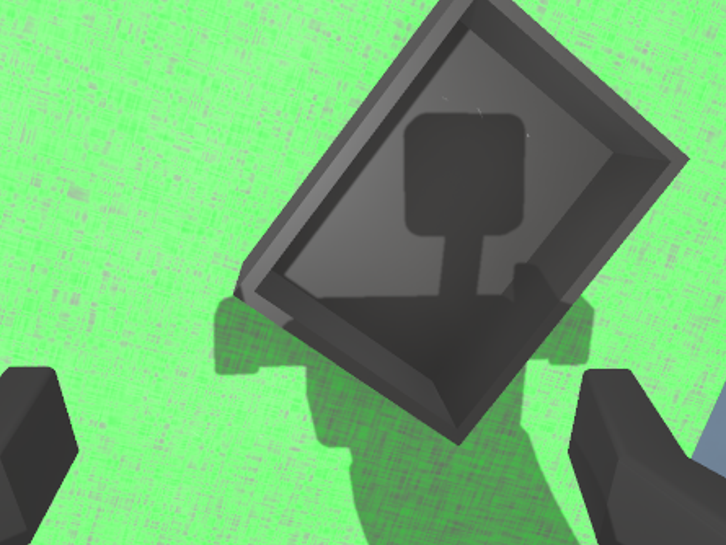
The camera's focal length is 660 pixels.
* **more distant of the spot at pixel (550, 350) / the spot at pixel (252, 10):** spot at pixel (550, 350)
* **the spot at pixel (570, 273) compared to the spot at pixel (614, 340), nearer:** spot at pixel (570, 273)
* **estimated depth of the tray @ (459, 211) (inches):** 10.7
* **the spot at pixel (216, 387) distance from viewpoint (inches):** 11.1
